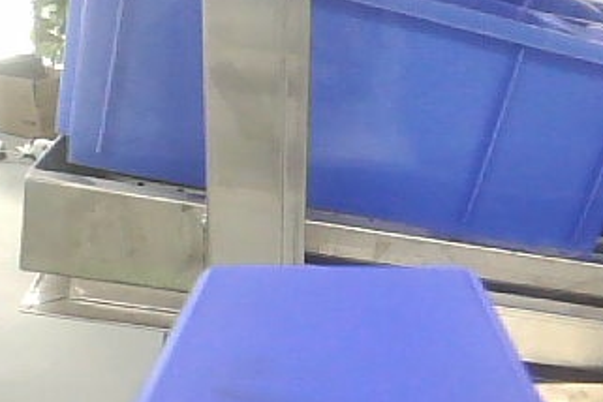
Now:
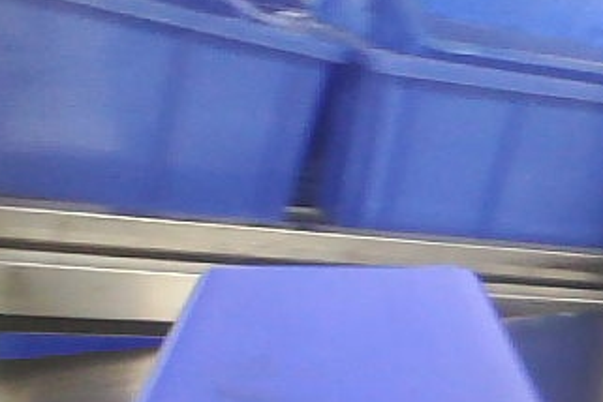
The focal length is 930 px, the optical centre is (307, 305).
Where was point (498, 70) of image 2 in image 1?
out of view
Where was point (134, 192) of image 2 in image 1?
[443, 214]
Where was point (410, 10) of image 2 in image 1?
out of view
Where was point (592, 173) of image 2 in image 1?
out of view
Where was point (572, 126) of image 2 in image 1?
out of view
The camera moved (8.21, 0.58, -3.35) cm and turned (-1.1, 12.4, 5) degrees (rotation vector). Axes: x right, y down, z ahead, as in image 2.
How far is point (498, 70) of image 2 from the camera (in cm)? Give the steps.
Match in image 1: out of view, so can't triangulate
Estimated depth ≈ 76.3 cm
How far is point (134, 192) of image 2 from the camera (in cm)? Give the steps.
Match in image 1: (443, 214)
Lens distortion: small
Corrected for the turn = (443, 214) rotated by (1.1, -12.4, -5) degrees = (232, 194)
Parallax in x = 232 - 134 = 98 px
Pixels from centre = 232 - 307 = -75 px
Depth = (focal length * move right - pixels from centre * move ahead) / parallax = (930 * 8.21 - (-75) * (-3.35)) / 98 = (7635.3 - 251.25) / 98 = 7384.05 / 98 = 75.3 cm
